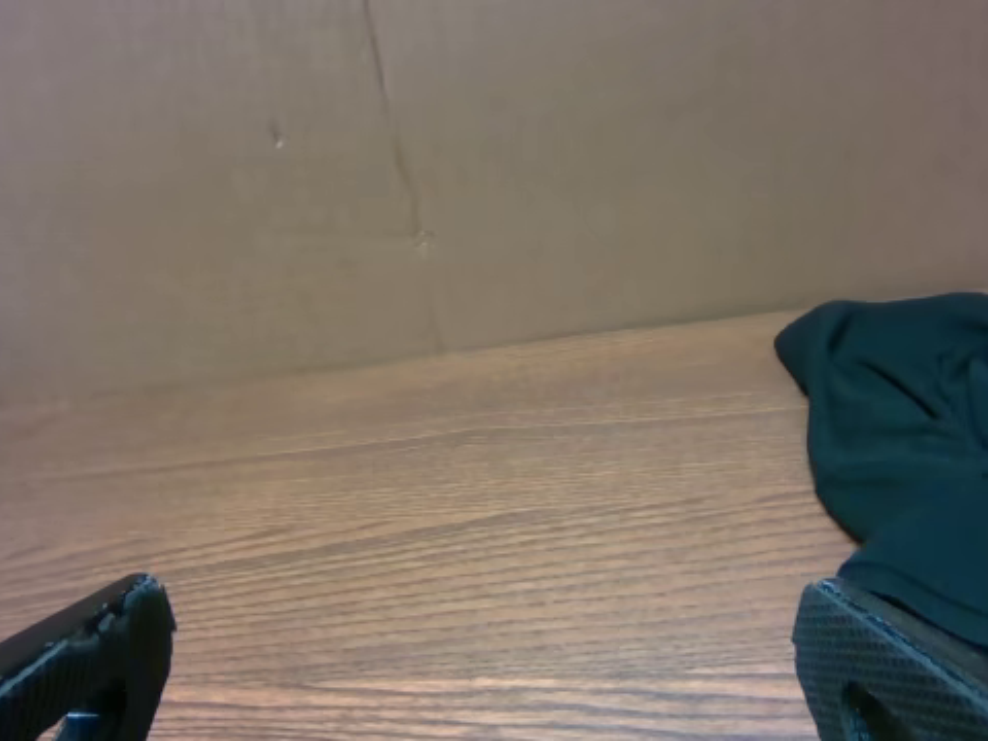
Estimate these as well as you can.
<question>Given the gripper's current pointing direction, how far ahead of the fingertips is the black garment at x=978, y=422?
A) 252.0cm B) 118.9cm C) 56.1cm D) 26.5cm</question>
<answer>D)</answer>
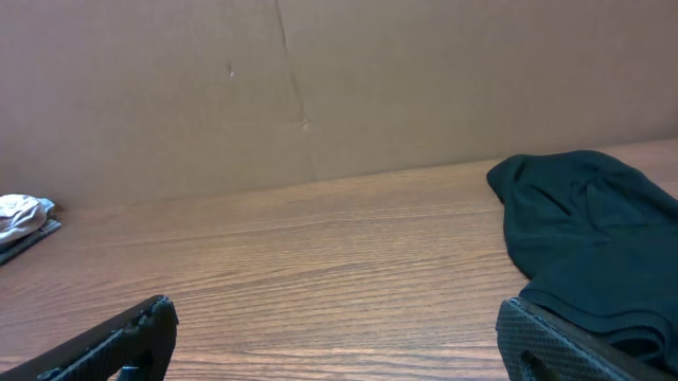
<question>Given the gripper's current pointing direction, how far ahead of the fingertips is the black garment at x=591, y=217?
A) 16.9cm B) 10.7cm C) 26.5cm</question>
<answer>C)</answer>
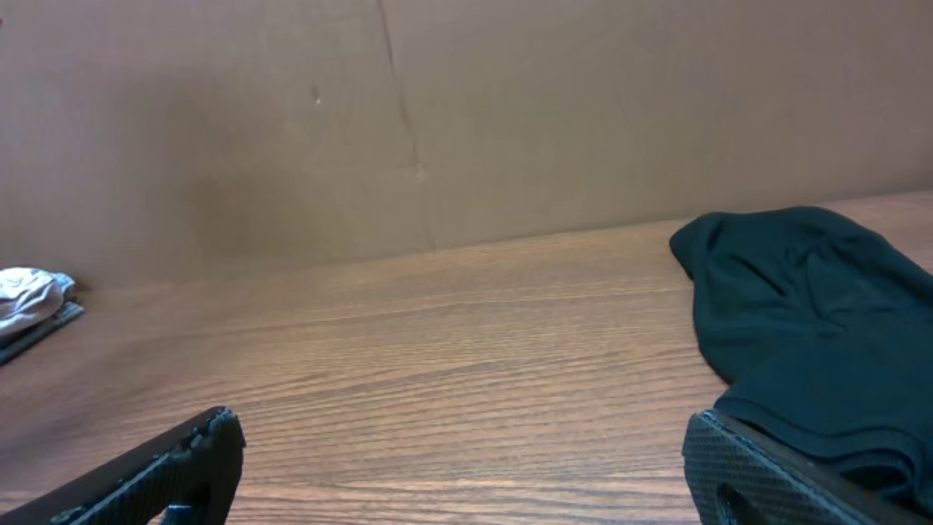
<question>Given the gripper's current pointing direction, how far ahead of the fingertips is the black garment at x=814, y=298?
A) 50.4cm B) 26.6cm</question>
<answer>B)</answer>
